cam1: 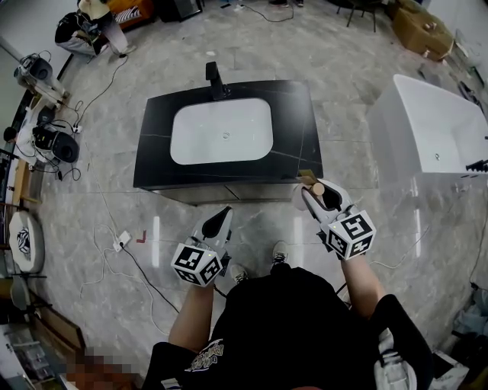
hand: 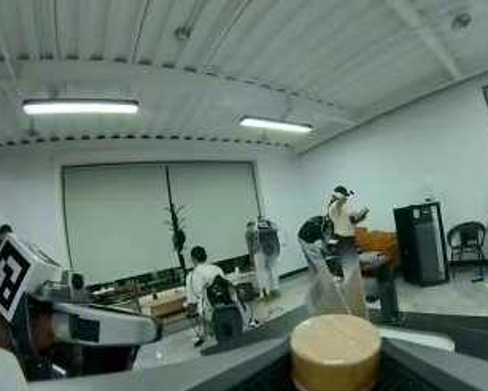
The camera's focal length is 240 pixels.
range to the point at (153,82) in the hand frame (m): 2.5
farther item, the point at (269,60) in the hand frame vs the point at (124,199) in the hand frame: point at (124,199) in the hand frame
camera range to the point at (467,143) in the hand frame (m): 2.3
